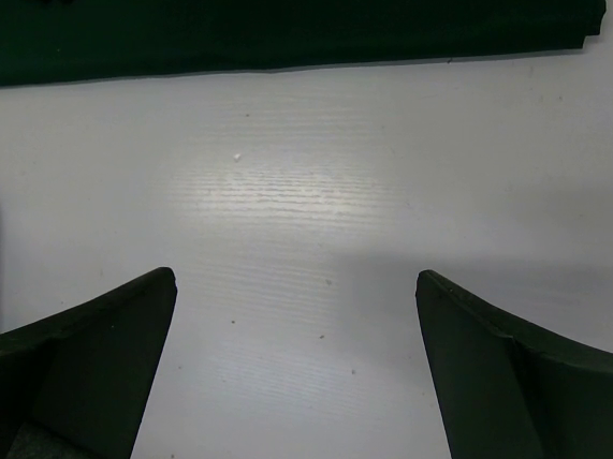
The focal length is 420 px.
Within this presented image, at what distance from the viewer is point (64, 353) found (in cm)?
8.8

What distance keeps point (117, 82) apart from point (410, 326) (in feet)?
0.918

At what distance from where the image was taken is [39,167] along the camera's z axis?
34.6cm

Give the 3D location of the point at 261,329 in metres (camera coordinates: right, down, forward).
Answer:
(-0.032, 0.071, 0.298)

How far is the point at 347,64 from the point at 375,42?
23mm

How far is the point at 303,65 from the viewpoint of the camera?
27.8 centimetres

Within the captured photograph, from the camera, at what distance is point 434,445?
268mm

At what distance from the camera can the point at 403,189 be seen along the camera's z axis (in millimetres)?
266

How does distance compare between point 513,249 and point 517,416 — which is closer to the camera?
point 517,416

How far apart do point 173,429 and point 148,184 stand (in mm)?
187

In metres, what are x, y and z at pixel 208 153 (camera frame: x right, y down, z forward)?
(-0.070, -0.054, 0.303)

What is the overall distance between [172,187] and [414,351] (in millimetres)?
206

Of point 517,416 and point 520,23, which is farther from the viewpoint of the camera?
point 520,23

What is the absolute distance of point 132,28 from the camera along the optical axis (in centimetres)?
30.6

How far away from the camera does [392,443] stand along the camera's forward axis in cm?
27.5

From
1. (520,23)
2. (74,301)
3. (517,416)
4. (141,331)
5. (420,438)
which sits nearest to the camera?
(517,416)

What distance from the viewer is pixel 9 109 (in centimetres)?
35.2

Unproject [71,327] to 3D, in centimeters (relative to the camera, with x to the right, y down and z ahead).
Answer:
(-5.1, 2.2, 9.2)

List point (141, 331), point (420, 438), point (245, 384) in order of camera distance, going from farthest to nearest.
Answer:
point (245, 384) > point (420, 438) > point (141, 331)

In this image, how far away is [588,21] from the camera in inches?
8.73

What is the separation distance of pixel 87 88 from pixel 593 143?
13.94 inches

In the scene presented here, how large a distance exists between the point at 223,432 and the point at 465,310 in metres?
0.266
